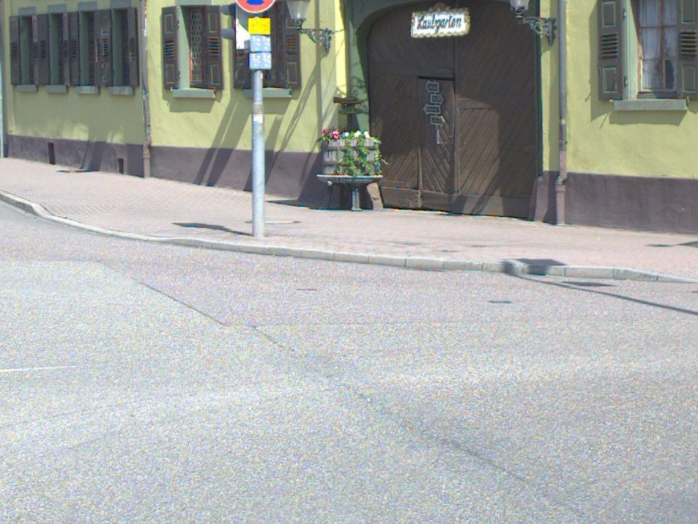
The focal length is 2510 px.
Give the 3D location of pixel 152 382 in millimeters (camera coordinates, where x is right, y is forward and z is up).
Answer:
(-1261, 16123, -768)

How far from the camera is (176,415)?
1432 cm

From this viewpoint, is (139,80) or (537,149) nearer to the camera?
(537,149)

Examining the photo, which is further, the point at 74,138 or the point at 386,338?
the point at 74,138

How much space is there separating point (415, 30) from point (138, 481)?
26.8m

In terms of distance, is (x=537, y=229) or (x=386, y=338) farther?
(x=537, y=229)

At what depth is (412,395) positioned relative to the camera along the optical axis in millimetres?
15606

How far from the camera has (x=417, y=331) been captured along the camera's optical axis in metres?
20.3

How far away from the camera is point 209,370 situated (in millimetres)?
17032

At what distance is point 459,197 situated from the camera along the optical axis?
3693 centimetres

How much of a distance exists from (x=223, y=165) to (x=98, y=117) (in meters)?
6.01

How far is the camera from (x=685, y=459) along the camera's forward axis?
12.7 meters

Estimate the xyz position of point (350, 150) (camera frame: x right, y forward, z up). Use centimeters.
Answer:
(3, 3774, 166)

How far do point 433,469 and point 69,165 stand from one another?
123ft

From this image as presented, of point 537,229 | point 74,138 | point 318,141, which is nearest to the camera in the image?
point 537,229

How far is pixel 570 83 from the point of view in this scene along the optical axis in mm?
33933

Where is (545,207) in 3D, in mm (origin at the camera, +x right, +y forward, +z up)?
(2758, 35513, 764)

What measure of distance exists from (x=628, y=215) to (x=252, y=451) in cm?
2115

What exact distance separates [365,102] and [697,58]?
25.2ft

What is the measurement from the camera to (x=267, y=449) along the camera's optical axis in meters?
12.8

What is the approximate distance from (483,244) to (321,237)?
8.22ft

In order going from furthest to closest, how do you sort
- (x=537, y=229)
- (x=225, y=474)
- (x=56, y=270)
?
(x=537, y=229) → (x=56, y=270) → (x=225, y=474)

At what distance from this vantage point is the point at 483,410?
573 inches
